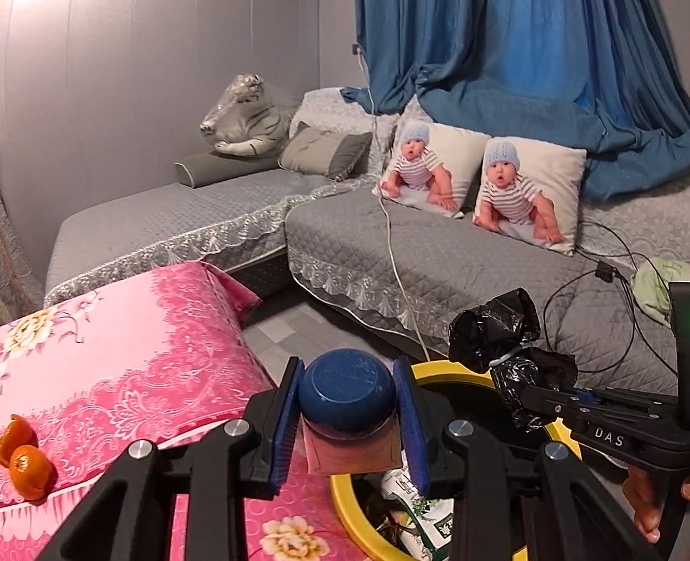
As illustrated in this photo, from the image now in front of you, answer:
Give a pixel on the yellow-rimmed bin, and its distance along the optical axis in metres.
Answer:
(351, 514), 0.231 metres

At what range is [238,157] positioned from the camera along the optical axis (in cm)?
170.2

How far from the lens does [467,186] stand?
114.7cm

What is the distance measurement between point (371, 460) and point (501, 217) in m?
1.090

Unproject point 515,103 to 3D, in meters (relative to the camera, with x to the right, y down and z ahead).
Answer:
(0.719, -0.751, 1.104)

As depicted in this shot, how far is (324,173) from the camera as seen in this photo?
1551 millimetres

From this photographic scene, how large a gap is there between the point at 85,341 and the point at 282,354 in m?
0.828

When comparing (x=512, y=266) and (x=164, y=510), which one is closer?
(x=164, y=510)

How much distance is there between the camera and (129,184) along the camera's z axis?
1.532m

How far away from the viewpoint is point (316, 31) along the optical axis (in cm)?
194.3

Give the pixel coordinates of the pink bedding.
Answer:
(101, 362)

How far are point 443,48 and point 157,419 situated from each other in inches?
73.78

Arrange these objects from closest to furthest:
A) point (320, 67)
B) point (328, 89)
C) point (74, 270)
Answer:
point (74, 270) < point (328, 89) < point (320, 67)

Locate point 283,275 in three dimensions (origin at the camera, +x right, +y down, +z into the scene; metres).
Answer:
(-0.255, -0.022, 1.344)

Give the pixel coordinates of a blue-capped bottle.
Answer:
[348,397]

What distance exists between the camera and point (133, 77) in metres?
1.269

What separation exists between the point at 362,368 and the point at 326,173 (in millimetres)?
1541

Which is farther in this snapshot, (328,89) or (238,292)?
(328,89)

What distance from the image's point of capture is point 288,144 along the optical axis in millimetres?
1793

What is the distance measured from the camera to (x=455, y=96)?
1.239 m
